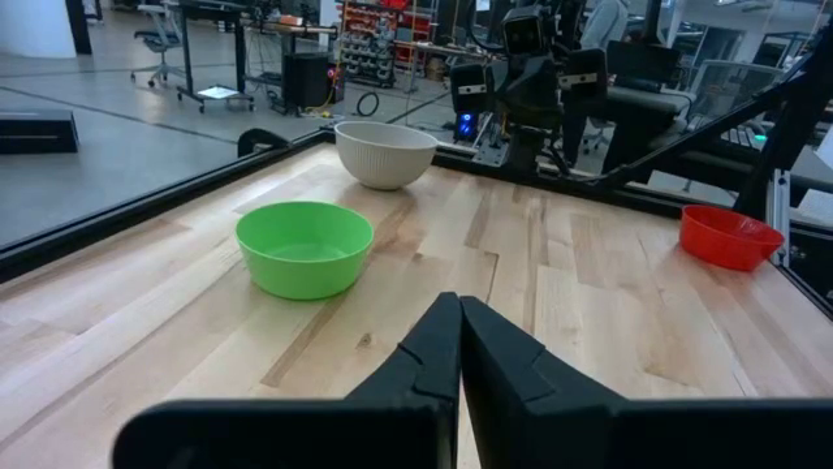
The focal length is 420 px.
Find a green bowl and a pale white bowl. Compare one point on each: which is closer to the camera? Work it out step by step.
Green bowl: pixel (305, 240), depth: about 42.6 cm
Pale white bowl: pixel (385, 151), depth: about 56.0 cm
Compare the depths: 42.6 < 56.0
Closer: green bowl
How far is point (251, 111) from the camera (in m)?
3.597
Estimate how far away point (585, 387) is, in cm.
6.2
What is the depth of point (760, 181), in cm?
74.3
